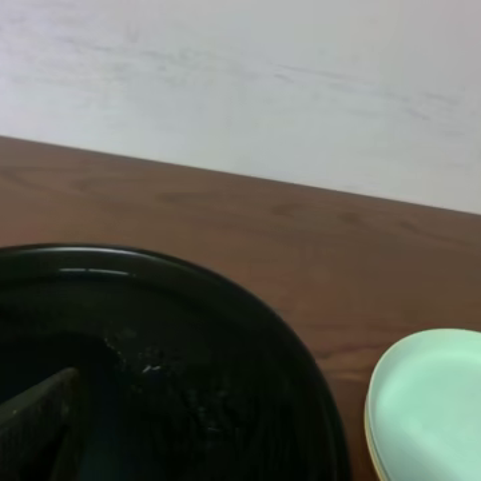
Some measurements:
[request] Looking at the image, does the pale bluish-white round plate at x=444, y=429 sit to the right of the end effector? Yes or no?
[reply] Yes
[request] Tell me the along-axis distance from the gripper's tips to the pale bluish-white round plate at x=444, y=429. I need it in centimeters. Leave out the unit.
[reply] 14.2
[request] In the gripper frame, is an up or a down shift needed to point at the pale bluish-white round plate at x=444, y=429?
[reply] down
